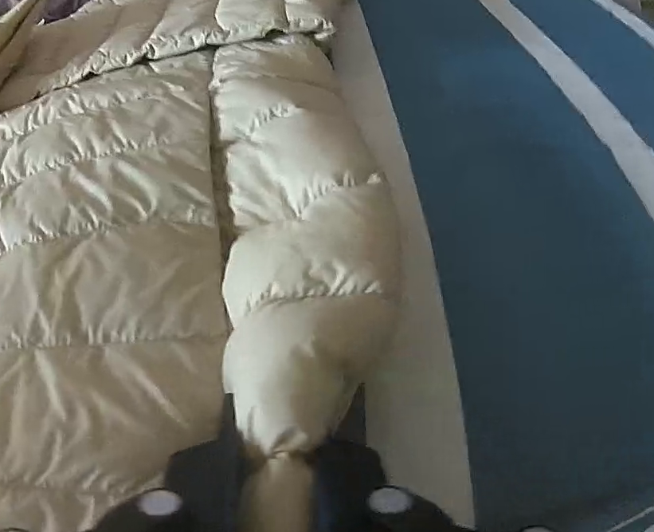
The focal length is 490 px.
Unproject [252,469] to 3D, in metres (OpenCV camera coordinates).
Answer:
(-0.014, 0.040, 0.091)

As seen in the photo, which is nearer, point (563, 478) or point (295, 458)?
point (295, 458)

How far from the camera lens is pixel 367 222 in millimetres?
139

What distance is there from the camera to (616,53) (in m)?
0.29

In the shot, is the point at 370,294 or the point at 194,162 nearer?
the point at 370,294

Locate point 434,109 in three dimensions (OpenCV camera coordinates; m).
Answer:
(0.057, -0.081, 0.241)

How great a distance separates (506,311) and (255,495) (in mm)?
105

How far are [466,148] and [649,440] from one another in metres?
0.15

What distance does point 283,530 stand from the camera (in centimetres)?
8.0

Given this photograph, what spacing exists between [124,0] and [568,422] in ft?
1.58

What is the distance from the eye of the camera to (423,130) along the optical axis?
229 mm

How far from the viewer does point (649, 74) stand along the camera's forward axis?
26.6cm

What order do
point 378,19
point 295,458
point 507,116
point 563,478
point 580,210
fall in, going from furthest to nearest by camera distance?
point 378,19 > point 507,116 > point 580,210 > point 563,478 > point 295,458

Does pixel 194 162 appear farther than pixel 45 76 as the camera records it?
No

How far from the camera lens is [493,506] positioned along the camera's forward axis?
11.4 cm

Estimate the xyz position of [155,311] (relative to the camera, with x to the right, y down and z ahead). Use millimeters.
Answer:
(-51, 13, 141)

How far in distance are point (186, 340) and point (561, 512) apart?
0.12 meters

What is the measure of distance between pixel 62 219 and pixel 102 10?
31.2cm

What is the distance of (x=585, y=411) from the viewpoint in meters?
0.13

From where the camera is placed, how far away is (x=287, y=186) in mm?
161

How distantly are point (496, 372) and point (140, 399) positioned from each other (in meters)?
0.10

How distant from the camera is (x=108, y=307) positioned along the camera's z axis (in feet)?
0.47

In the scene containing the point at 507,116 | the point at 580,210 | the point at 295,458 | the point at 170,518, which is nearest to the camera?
the point at 170,518
